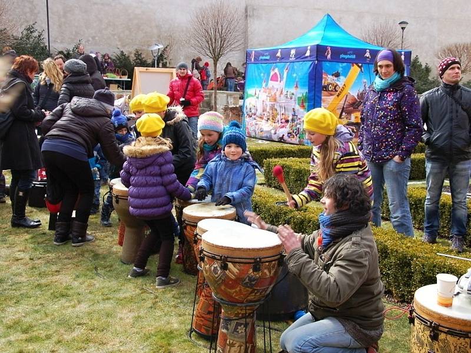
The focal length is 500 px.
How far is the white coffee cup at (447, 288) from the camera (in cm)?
264.5
